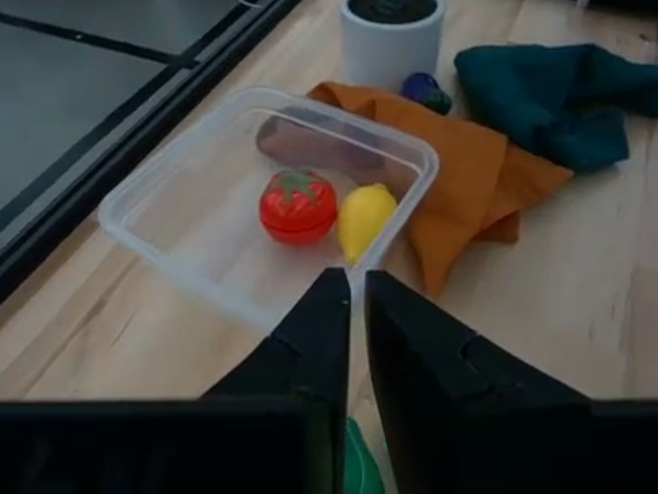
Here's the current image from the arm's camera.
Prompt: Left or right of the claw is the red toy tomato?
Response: left

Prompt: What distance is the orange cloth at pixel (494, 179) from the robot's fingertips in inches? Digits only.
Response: 10.7

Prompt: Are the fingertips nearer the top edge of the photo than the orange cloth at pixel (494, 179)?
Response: No

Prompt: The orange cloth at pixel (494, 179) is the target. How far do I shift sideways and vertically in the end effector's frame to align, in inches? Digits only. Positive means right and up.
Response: 4.5, -1.9

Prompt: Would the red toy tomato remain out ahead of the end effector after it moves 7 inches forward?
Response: Yes

